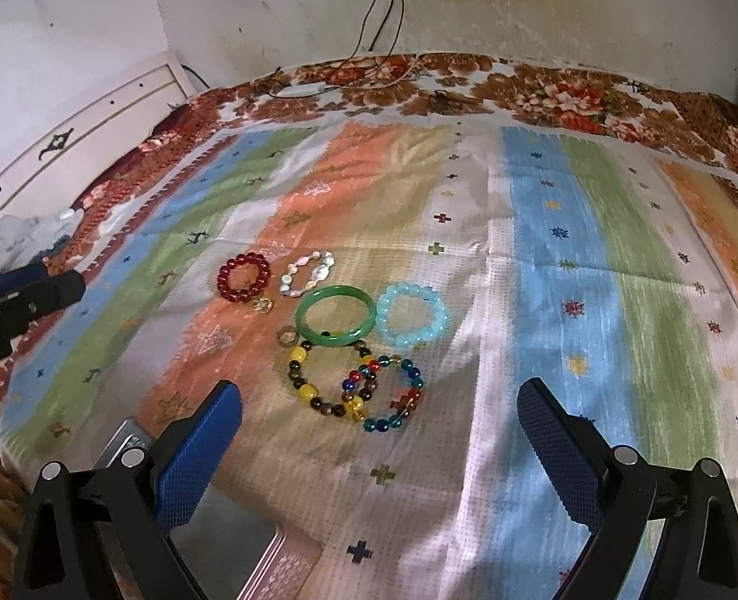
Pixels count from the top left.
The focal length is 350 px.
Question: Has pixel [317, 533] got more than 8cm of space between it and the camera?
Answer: Yes

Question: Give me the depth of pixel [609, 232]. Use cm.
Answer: 34.5cm

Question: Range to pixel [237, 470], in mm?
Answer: 225mm

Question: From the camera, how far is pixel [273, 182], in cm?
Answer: 53.1cm

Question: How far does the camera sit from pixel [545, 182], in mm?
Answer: 430mm

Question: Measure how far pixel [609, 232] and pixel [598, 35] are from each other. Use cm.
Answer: 79.6cm

